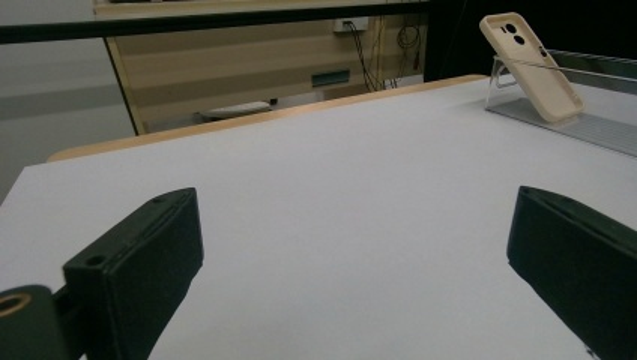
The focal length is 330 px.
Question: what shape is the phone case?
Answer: it's a rectangle with rounded corners.

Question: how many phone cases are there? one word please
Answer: one

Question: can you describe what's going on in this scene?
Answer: a mostly empty white table sits in front of the camera, with dark gripper jaws at the left and right edges. at the back right, a beige phone case leans on a clear holder, and some cables hang by the wall in the background.

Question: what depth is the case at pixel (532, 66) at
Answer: 39.9 cm

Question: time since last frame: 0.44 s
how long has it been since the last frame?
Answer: it's been 0.44 s since the last frame.

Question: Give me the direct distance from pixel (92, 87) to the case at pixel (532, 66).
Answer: 136.0 cm

